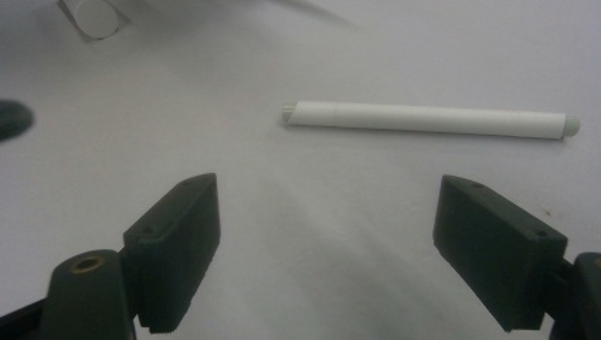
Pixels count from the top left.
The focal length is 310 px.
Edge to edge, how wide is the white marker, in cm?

1.2 cm

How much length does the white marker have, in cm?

14.6 cm

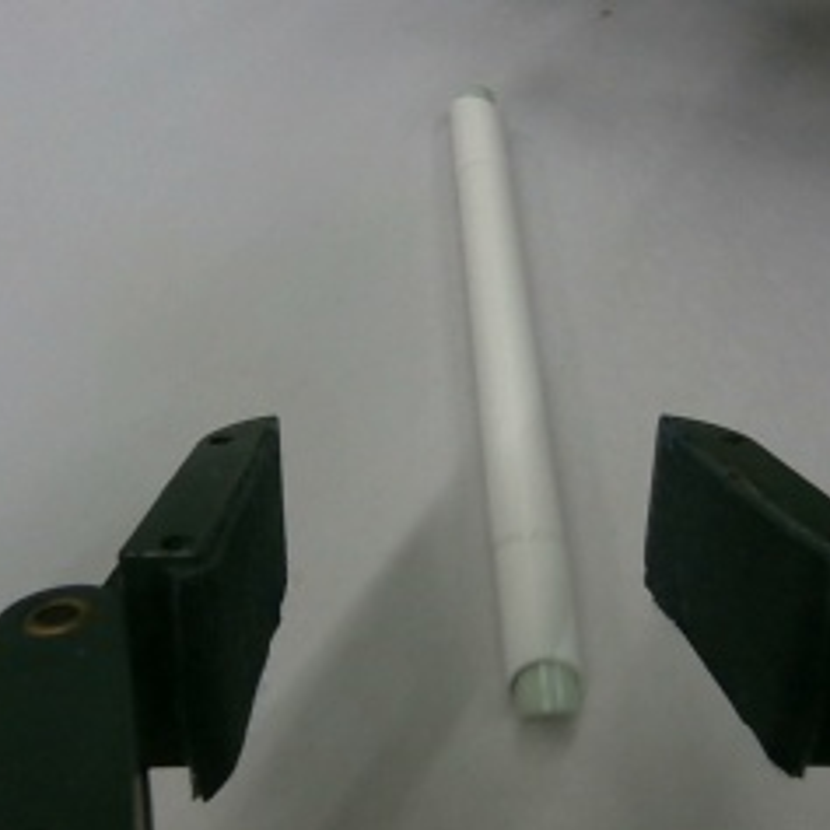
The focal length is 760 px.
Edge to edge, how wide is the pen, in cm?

1.3 cm

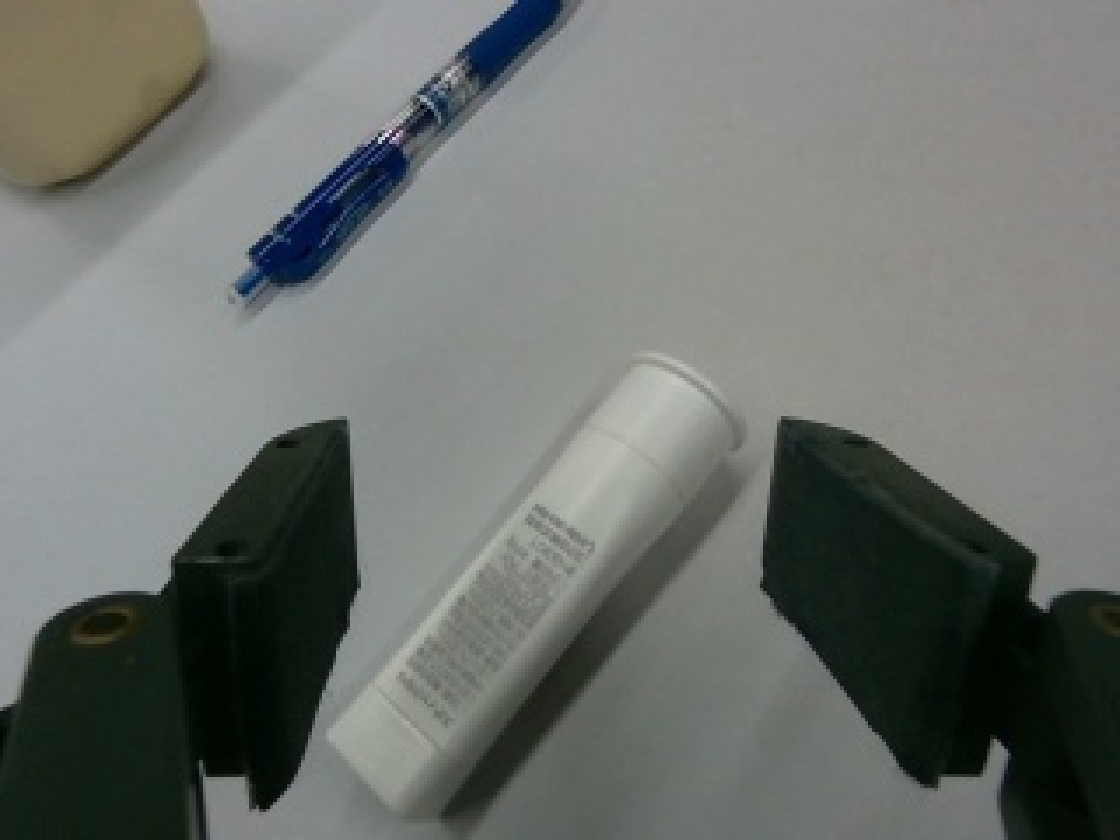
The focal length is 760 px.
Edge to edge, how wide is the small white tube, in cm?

2.2 cm

